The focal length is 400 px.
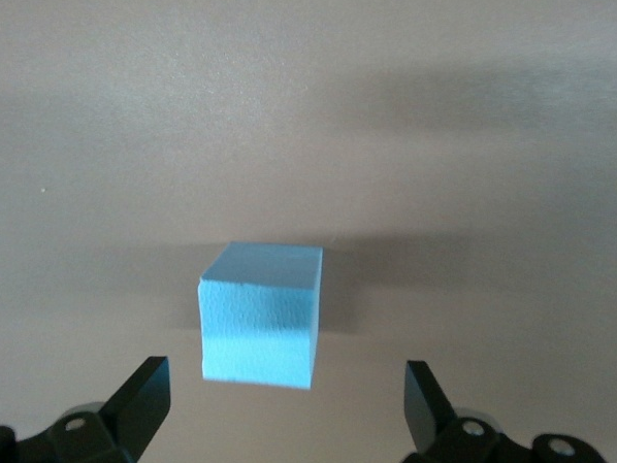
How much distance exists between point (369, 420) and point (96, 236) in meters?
0.231

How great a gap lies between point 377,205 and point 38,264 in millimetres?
235

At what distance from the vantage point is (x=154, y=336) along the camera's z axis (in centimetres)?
28.6

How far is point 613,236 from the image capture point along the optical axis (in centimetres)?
23.4

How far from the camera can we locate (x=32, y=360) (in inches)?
11.94

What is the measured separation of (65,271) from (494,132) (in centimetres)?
29.1

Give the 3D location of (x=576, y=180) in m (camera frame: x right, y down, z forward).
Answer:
(0.154, -0.029, 0.226)

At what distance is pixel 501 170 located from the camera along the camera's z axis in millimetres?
229

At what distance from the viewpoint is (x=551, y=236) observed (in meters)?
0.237

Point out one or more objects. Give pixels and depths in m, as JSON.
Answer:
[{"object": "blue block", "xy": [259, 317], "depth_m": 0.208}, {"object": "brown table", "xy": [474, 126], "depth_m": 0.223}]

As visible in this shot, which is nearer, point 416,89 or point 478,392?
point 416,89

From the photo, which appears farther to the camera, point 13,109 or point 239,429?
point 239,429

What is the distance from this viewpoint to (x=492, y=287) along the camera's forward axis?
25.1 centimetres

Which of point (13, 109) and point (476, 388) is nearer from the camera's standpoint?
point (13, 109)

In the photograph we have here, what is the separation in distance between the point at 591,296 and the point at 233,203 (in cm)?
23.2

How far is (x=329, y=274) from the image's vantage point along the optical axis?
0.259 metres

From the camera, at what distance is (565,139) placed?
220mm

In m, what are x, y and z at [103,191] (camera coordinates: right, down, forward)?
(-0.131, -0.026, 0.256)
